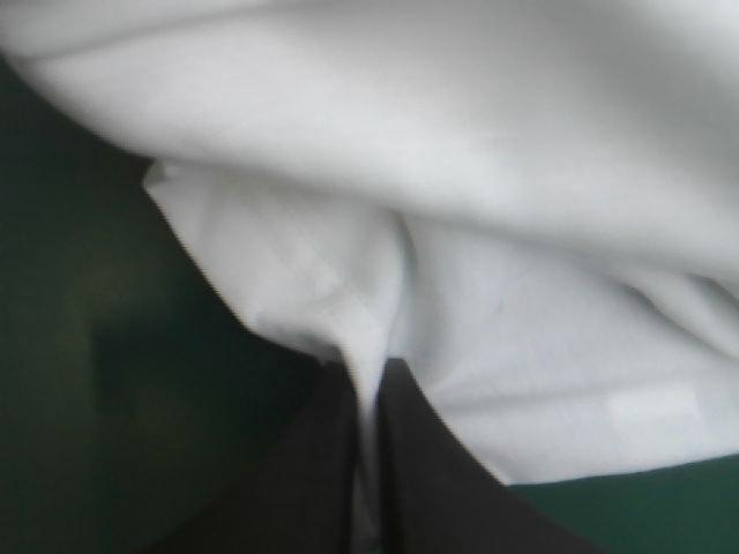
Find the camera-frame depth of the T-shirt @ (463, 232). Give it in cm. 11.8 centimeters
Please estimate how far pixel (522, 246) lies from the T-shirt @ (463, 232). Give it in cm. 1.4 centimeters
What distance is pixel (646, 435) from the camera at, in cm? 12.5 centimeters
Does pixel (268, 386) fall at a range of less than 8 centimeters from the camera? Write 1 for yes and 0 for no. 0
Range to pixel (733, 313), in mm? 124 millimeters
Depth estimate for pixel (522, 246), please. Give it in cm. 12.1 centimeters
